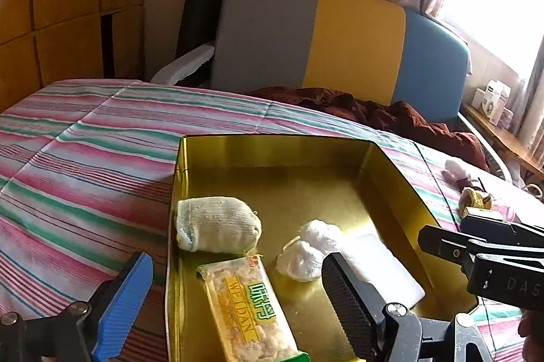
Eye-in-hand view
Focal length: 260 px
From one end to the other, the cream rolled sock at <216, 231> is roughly 0.078 m.
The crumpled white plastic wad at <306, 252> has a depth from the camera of 0.211 m.
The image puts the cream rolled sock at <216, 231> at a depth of 0.226 m.
